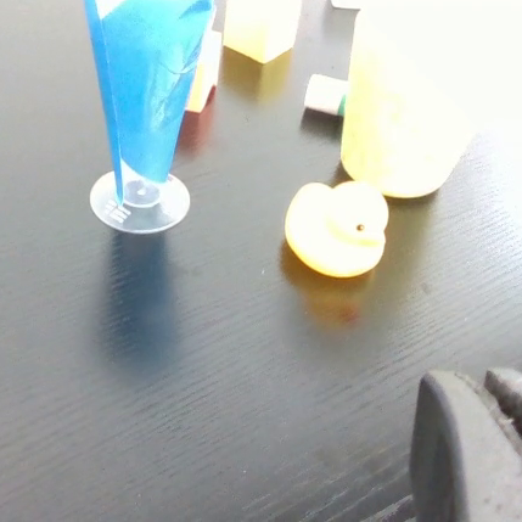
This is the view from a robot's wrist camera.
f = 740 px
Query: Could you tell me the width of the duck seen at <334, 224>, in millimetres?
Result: The duck seen at <334, 224> is approximately 49 mm in width.
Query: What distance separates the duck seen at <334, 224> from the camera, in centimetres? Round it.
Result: The duck seen at <334, 224> is at a depth of 35 cm.
